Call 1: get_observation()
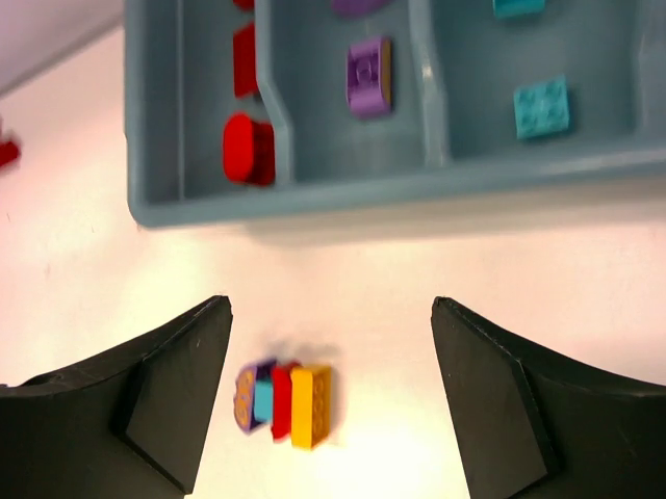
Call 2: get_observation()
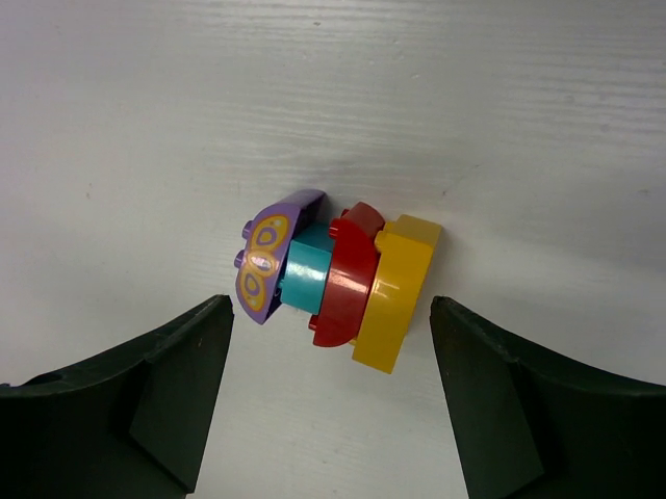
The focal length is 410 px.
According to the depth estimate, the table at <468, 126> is 0.168 meters from the camera.
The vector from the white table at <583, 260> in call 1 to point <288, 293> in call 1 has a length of 0.238 meters.
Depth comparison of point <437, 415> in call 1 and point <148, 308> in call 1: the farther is point <148, 308> in call 1.
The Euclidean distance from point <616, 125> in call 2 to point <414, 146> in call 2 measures 0.075 meters.
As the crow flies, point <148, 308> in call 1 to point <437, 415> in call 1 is 0.332 meters.
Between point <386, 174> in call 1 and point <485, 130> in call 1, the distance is 0.104 meters.
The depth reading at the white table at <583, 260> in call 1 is 0.277 meters.
